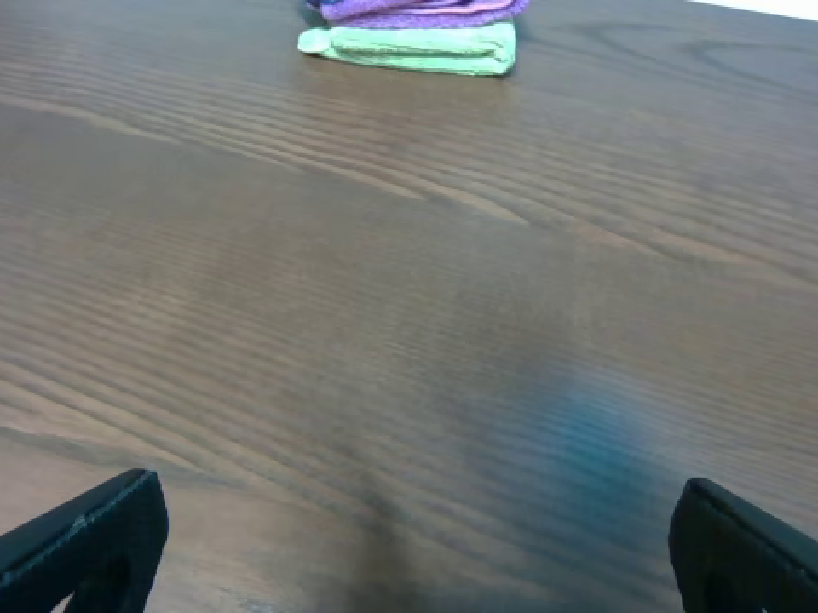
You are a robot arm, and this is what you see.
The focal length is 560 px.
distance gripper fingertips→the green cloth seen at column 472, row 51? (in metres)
0.37 m
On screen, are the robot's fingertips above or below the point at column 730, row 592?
above
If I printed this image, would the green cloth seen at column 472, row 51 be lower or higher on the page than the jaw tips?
higher
